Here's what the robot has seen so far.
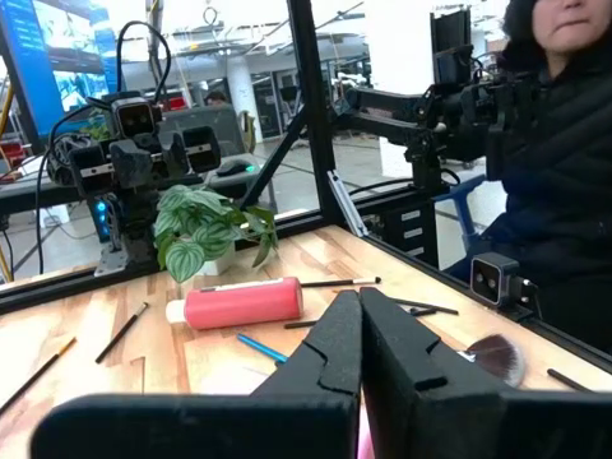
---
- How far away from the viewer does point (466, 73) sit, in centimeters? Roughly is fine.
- 81 cm
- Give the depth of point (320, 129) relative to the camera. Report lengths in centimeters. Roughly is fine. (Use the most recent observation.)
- 78 cm
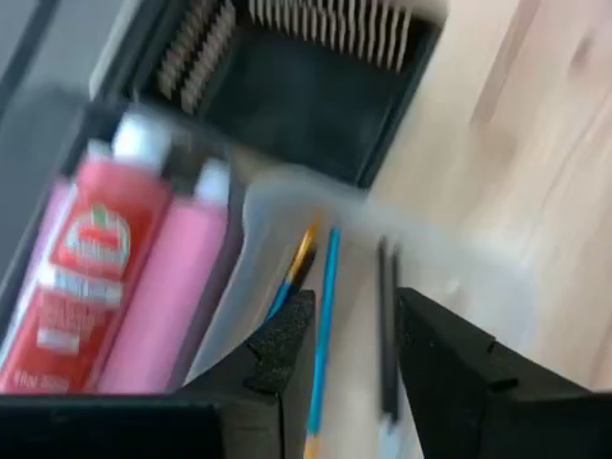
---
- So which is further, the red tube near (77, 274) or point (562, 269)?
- point (562, 269)
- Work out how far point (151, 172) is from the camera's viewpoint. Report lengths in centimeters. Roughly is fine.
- 22 cm
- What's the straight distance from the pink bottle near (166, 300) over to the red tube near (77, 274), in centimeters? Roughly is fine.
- 5 cm
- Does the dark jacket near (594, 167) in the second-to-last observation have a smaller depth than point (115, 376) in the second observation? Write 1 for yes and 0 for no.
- 0
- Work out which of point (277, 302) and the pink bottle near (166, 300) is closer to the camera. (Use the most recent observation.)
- the pink bottle near (166, 300)
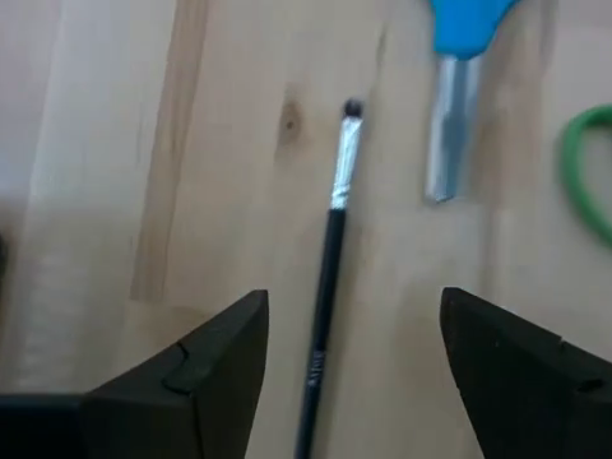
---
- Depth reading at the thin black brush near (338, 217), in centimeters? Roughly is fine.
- 14 cm
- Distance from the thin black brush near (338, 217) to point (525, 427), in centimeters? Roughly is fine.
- 8 cm
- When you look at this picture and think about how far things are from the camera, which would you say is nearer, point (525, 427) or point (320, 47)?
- point (525, 427)
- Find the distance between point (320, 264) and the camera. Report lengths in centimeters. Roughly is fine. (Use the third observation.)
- 14 cm
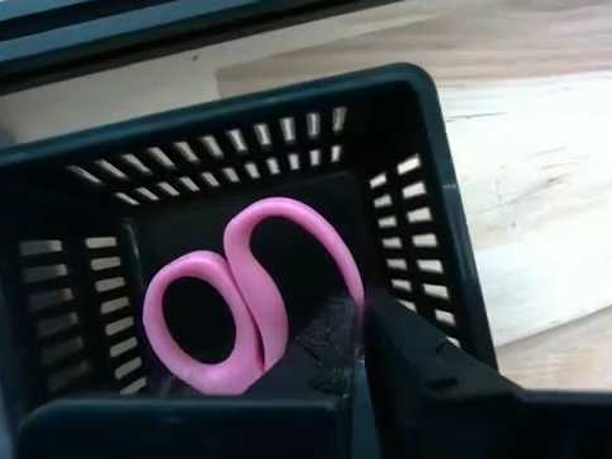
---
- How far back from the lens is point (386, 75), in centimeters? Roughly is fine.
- 9 cm
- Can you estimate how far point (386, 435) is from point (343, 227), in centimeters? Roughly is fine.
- 8 cm
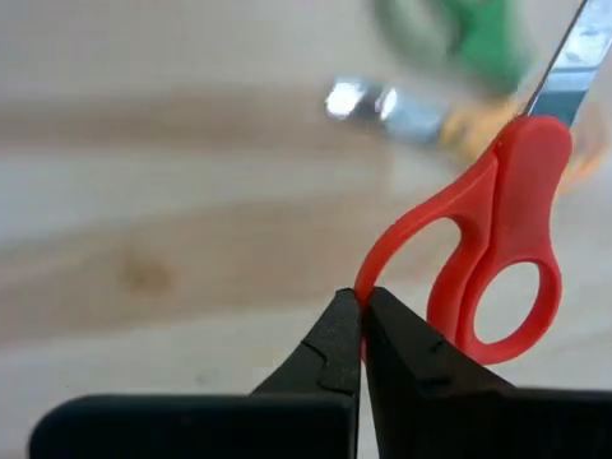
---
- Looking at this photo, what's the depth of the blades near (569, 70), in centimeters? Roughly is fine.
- 18 cm
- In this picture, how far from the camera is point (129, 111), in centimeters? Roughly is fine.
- 14 cm
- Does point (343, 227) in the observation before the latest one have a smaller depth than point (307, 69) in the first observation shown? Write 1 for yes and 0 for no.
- 1
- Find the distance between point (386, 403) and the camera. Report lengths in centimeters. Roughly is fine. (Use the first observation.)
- 7 cm
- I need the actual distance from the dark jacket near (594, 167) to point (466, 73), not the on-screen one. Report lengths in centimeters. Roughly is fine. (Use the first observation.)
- 30 cm
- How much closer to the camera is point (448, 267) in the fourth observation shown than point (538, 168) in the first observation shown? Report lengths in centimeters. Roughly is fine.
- 64 cm
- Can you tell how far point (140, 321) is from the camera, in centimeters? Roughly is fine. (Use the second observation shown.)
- 23 cm
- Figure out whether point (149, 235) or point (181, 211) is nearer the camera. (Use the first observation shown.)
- point (181, 211)
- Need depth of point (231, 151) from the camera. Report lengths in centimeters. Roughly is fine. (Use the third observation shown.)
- 14 cm
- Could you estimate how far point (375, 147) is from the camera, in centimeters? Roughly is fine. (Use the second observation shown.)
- 25 cm
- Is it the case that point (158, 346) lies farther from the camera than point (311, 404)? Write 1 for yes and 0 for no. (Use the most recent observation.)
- 1
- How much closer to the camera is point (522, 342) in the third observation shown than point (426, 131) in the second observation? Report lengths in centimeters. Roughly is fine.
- 19 cm
